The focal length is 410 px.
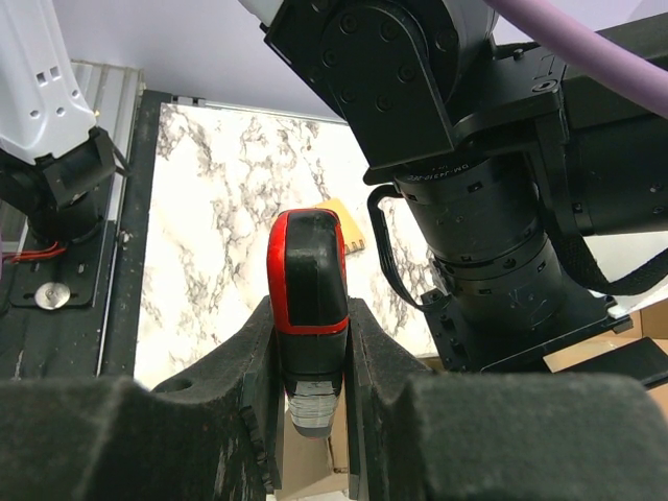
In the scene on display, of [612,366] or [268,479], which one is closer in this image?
[268,479]

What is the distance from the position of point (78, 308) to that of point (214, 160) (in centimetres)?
25.7

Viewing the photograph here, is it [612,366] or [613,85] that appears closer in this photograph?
[613,85]

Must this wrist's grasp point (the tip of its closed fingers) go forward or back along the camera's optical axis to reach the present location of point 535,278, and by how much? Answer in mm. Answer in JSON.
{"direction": "forward", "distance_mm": 42}

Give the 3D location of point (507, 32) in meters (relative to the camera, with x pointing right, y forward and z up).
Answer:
(0.263, 0.625, 0.341)

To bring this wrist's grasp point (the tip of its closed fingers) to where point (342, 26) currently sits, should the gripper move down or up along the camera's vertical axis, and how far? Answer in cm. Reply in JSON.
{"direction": "up", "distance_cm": 9.1}

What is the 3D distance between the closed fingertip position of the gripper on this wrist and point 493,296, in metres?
0.093

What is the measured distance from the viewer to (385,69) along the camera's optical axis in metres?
0.131

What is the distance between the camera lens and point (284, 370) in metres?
0.106

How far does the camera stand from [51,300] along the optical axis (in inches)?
15.65

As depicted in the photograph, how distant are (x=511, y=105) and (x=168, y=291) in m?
0.401

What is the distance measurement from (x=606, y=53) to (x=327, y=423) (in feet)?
0.382

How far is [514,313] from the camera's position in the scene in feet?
0.659

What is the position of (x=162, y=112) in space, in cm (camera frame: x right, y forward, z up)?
(-25.1, 58.3, 20.3)

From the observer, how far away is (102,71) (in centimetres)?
58.8

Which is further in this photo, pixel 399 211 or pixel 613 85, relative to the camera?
pixel 399 211

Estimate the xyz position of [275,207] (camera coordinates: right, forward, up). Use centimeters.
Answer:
(-8.3, 54.7, 6.2)

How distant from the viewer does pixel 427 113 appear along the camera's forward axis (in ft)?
0.444

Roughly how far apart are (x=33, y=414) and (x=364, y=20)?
5.07 inches

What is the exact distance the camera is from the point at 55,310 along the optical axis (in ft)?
1.304

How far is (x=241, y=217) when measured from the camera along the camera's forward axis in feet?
1.715

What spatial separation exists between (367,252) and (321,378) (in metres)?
0.448

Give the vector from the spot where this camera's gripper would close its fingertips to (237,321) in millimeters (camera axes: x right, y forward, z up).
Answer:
(-103, 297, -55)

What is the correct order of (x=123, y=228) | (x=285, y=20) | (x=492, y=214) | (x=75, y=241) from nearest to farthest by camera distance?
(x=285, y=20), (x=492, y=214), (x=75, y=241), (x=123, y=228)

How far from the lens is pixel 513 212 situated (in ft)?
0.557

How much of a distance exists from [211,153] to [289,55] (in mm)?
452

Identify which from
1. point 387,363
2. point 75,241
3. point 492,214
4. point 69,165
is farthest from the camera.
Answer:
point 75,241
